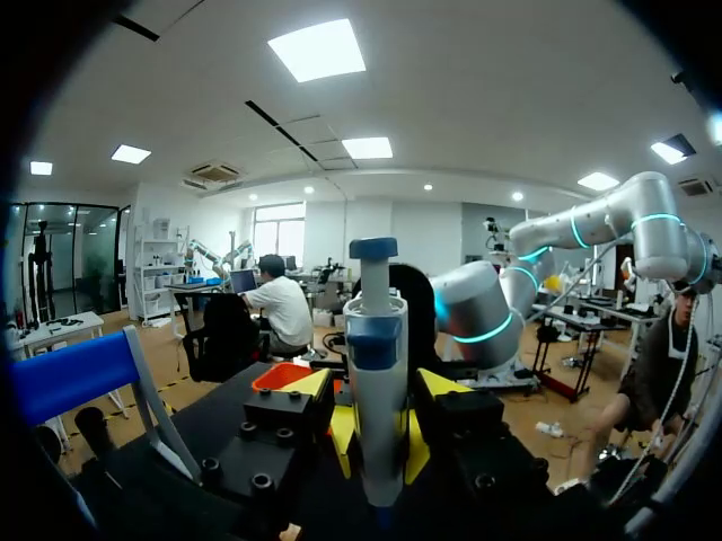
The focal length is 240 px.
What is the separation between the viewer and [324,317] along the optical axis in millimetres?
3918

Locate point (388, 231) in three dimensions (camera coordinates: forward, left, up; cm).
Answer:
(523.0, -35.9, 111.6)

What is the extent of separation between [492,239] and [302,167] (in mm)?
3133

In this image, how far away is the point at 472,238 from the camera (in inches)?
200.37

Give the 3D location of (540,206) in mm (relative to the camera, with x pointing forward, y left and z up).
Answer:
(4239, -3798, 1698)

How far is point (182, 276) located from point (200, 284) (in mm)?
1796

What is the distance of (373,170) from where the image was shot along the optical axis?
3.564 meters

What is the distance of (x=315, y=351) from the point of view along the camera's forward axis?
2685 mm

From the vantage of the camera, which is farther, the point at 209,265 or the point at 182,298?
the point at 209,265

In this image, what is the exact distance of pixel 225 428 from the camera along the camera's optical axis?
374mm

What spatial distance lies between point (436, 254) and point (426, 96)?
379.5 cm

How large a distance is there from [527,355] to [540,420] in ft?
5.030

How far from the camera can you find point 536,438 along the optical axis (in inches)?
42.66

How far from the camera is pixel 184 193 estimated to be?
3.606m

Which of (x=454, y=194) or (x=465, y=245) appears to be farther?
(x=465, y=245)

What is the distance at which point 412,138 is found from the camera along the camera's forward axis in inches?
99.75

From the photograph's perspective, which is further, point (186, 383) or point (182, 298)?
point (186, 383)
